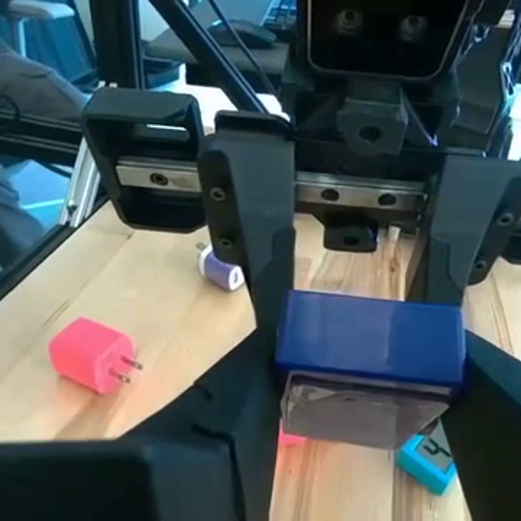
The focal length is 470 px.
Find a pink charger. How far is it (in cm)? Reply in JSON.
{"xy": [90, 348], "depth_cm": 30.0}
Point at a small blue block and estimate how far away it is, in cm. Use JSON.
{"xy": [421, 458], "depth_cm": 29.2}
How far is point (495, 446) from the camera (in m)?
0.074
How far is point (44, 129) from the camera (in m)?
0.562
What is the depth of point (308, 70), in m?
0.155
